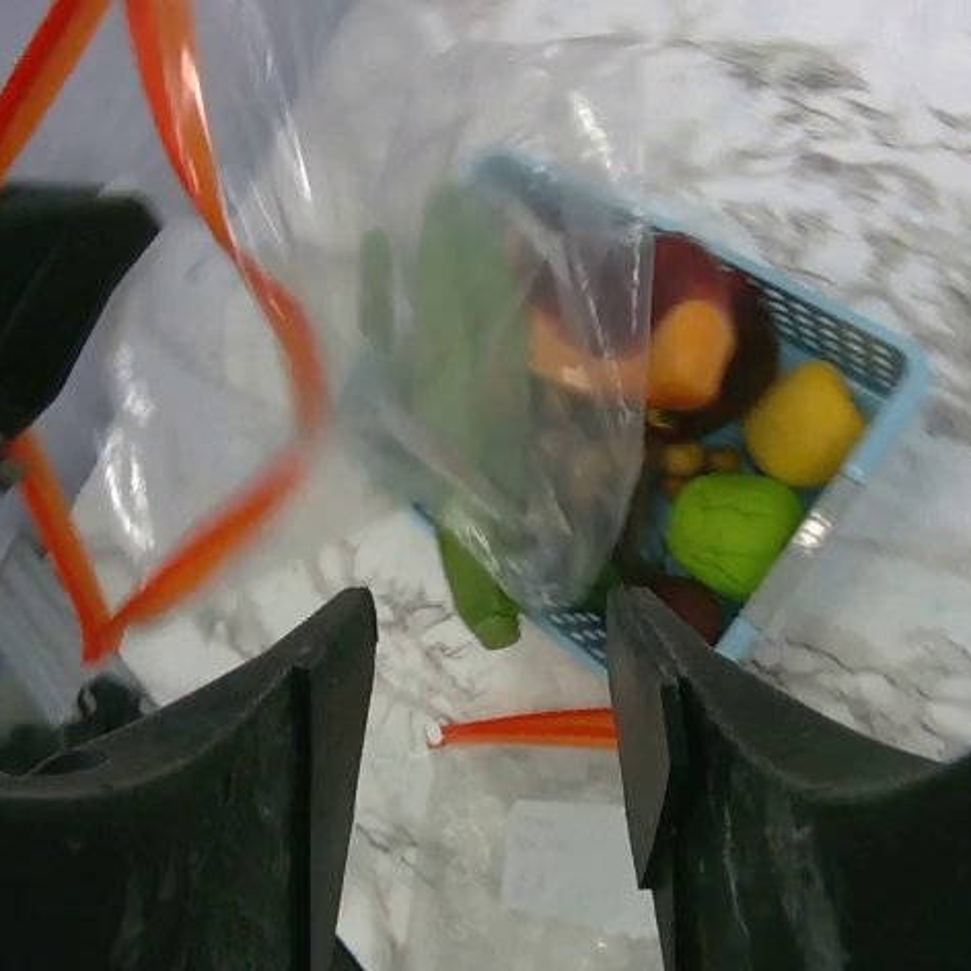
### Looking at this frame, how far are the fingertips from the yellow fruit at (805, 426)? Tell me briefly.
The separation between the fingertips and the yellow fruit at (805, 426) measures 29.2 cm.

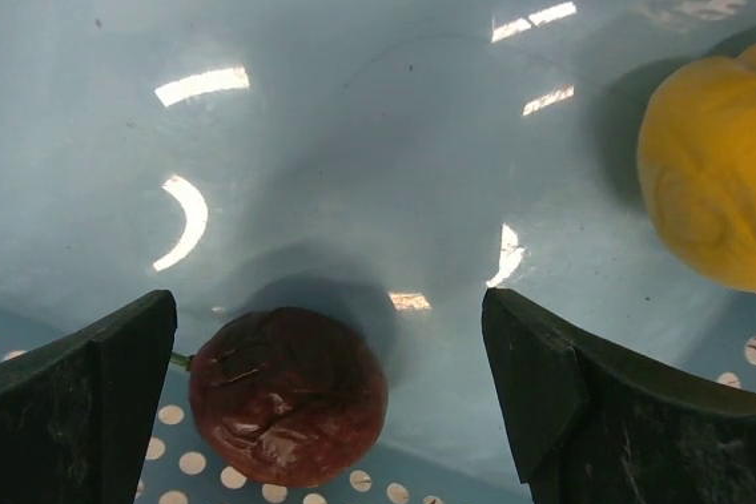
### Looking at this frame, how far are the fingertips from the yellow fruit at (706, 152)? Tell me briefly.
The separation between the fingertips and the yellow fruit at (706, 152) measures 9.9 cm.

